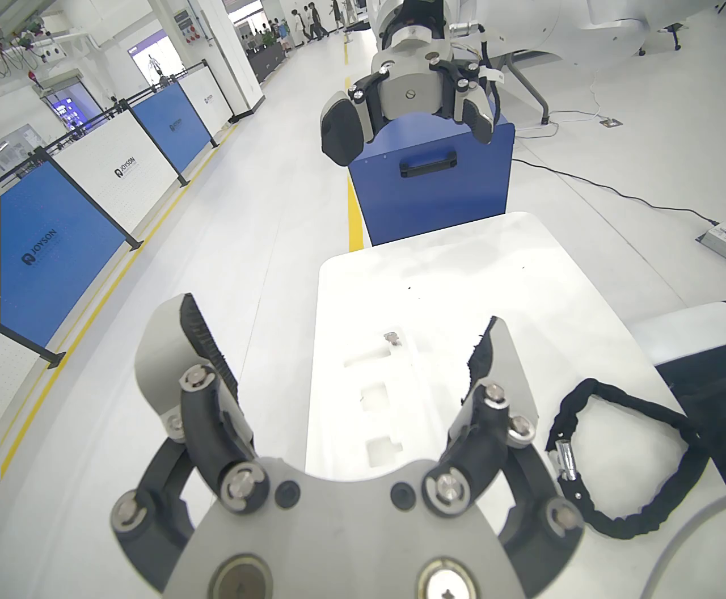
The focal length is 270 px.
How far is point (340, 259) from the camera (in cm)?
81.0
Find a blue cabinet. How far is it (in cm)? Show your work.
Location: (431, 176)
Edge pixels: (355, 189), (511, 151)
Apparent span = √((511 - 355)² + (189 - 151)²) = 161 px
Actual span ≈ 40.2 cm
Depth = focal length × actual span / apparent span = 270 × 40.2 / 161 = 67.4 cm
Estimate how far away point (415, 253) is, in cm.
73.1
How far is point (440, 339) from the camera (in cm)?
55.4
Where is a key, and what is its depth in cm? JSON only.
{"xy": [392, 338], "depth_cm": 54.6}
